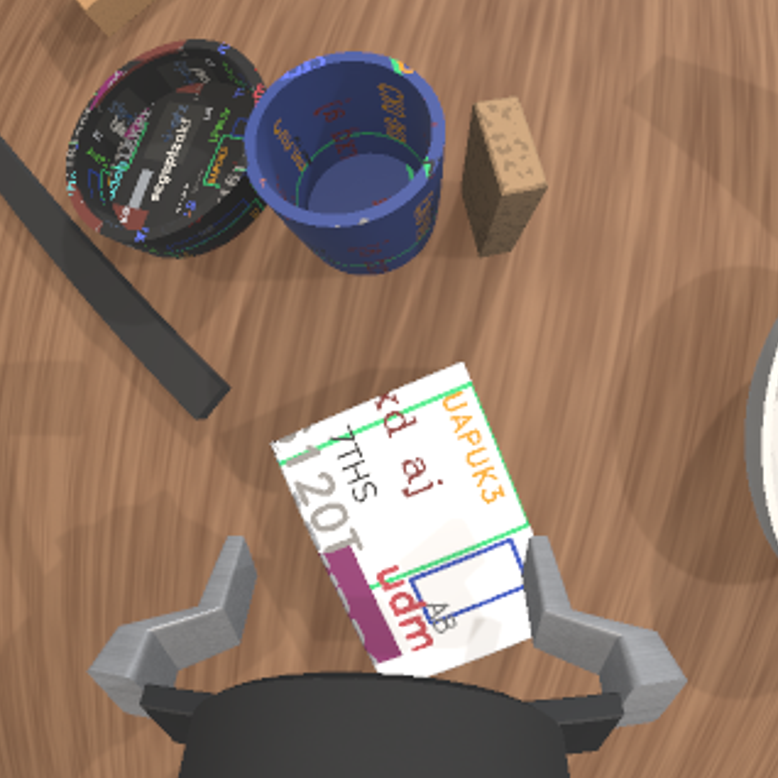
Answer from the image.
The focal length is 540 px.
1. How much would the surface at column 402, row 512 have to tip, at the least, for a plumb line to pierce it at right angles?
0 deg
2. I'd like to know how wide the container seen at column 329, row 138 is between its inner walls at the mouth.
4.9 centimetres
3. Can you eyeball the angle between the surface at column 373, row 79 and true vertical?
0 deg
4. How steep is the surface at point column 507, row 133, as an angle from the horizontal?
0 deg
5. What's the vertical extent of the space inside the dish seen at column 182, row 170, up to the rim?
2.7 centimetres
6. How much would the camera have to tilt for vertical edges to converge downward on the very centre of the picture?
4 deg
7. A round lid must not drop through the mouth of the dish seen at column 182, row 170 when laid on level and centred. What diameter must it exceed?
7.8 centimetres
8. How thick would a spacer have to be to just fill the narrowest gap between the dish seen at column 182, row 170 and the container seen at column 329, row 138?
1.0 centimetres
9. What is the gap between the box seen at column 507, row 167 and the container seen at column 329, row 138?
0.8 centimetres
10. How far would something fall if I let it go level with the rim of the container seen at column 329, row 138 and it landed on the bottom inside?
6.3 centimetres
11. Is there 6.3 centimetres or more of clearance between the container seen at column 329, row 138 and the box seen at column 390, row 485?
nope
